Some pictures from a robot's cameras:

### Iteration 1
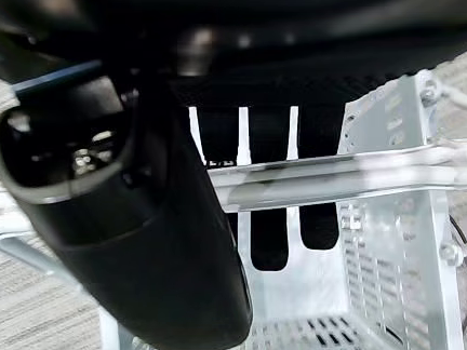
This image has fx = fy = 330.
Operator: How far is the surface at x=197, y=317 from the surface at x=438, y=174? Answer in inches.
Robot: About 4.3 inches
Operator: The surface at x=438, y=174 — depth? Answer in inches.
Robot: About 5.0 inches
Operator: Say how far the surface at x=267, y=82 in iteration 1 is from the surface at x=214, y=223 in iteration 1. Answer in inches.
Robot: About 1.3 inches
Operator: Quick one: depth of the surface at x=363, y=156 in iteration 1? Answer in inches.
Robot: About 4.8 inches

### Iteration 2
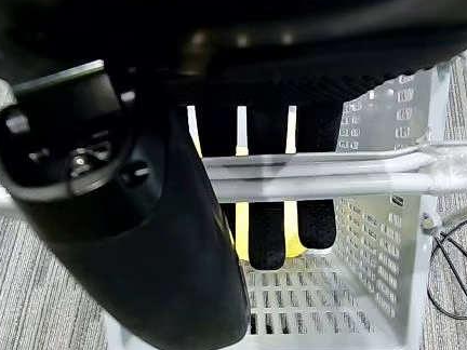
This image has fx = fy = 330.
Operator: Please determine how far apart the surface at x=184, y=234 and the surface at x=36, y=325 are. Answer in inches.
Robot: About 28.5 inches

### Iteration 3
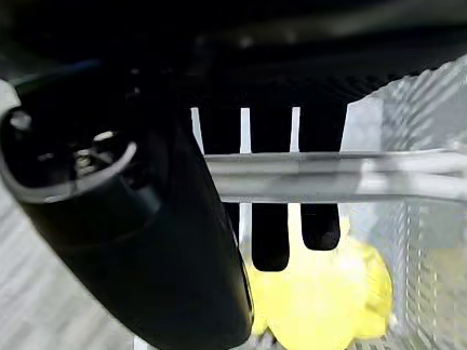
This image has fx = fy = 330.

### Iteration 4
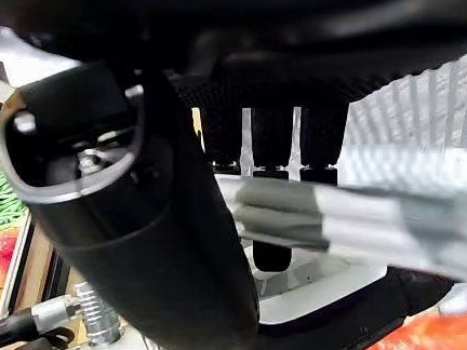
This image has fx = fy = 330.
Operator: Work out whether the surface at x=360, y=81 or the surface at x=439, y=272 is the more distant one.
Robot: The surface at x=439, y=272
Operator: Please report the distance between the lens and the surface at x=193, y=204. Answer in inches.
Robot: About 2.3 inches
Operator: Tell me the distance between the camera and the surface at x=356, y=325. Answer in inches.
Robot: About 4.9 inches
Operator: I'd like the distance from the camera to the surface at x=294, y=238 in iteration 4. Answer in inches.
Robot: About 5.1 inches
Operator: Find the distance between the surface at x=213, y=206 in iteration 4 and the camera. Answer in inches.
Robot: About 2.6 inches
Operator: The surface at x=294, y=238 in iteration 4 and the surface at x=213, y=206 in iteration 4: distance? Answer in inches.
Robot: About 2.9 inches
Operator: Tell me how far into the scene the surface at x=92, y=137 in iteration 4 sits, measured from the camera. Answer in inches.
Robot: About 2.3 inches
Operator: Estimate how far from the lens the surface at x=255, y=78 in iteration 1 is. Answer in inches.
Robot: About 2.6 inches
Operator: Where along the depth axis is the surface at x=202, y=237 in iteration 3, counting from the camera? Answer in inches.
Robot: About 2.8 inches
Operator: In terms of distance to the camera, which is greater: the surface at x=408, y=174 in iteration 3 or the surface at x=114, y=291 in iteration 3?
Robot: The surface at x=408, y=174 in iteration 3
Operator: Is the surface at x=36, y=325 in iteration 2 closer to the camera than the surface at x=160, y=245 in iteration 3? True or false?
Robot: False
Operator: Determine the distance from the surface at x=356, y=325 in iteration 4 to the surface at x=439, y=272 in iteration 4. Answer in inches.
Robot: About 1.7 inches
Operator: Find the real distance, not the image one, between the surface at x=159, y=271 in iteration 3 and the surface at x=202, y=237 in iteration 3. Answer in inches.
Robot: About 0.5 inches
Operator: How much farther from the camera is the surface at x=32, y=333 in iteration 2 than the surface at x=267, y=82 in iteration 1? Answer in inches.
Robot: 21.5 inches
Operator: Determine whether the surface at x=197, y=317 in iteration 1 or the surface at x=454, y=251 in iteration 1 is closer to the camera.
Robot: The surface at x=197, y=317 in iteration 1
